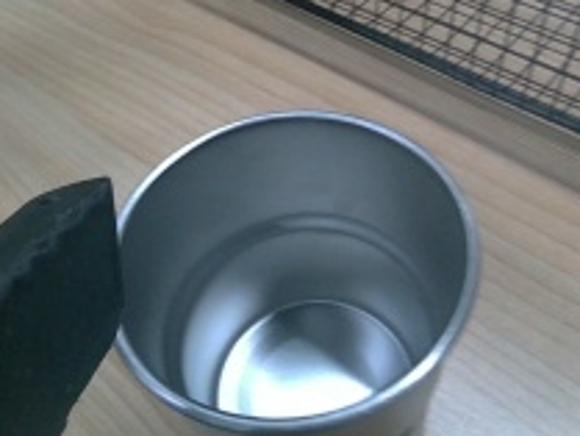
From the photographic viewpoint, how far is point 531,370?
7.49 inches

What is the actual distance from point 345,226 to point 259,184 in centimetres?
2.9

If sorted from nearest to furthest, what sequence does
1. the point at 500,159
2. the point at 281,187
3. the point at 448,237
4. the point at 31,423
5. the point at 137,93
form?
1. the point at 31,423
2. the point at 448,237
3. the point at 281,187
4. the point at 500,159
5. the point at 137,93

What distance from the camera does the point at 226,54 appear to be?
302 mm

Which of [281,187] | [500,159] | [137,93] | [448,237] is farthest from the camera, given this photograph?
[137,93]

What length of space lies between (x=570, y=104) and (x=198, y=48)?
0.182m

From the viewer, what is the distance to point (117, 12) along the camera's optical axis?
33.5 centimetres

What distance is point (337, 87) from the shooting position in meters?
0.278

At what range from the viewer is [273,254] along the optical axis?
18.6 cm

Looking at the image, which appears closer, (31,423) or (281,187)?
(31,423)

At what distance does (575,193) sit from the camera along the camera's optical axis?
0.228m

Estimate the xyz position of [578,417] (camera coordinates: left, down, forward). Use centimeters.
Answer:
(-8.6, 6.0, 18.0)

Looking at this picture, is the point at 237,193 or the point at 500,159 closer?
the point at 237,193

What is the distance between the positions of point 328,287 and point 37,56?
0.707ft

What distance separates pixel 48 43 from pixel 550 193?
263 mm

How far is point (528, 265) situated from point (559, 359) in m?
0.035

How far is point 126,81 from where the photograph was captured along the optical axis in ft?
0.976

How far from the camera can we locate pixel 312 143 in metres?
0.155

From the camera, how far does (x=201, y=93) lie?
28.7 centimetres

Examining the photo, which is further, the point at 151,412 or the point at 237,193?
the point at 151,412

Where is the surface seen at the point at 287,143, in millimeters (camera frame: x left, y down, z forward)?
(1, -20, 156)

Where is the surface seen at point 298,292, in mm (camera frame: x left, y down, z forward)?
(-3, 25, 204)

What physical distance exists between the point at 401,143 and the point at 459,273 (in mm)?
33
